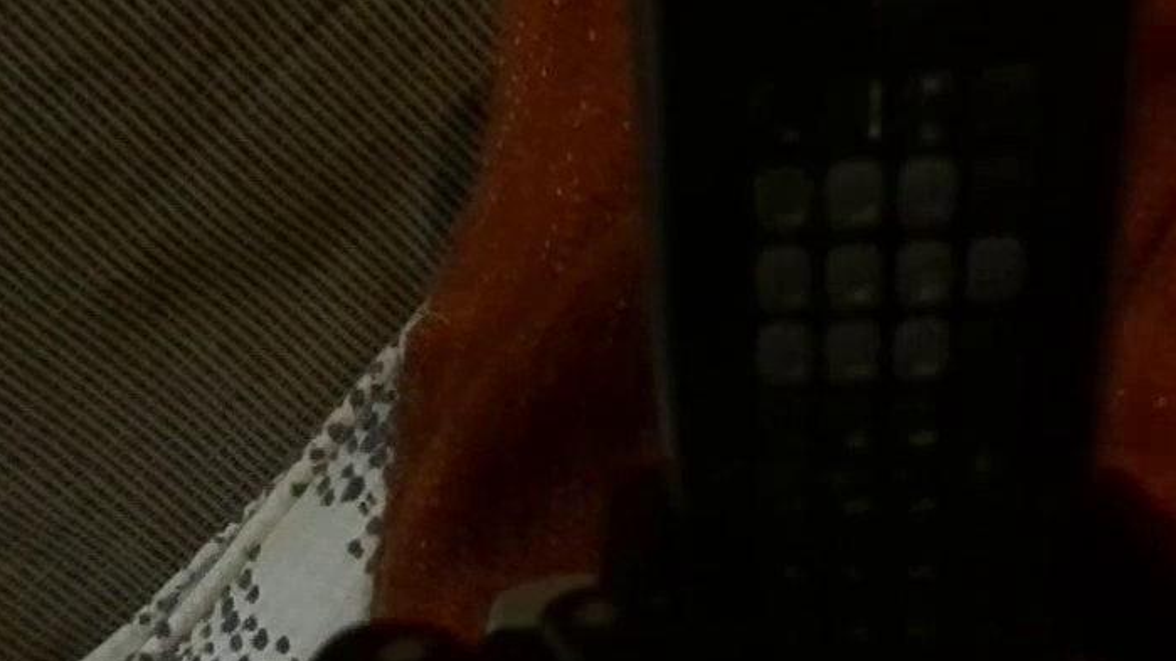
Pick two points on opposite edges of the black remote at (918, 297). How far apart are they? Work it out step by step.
Physical size: about 4.6 cm
Opposite edges: (651, 297), (1106, 297)
Size in pixels = 1106 - 651 = 455 px
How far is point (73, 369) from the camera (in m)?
0.450
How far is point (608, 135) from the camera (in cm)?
29.7
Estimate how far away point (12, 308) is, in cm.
43.9
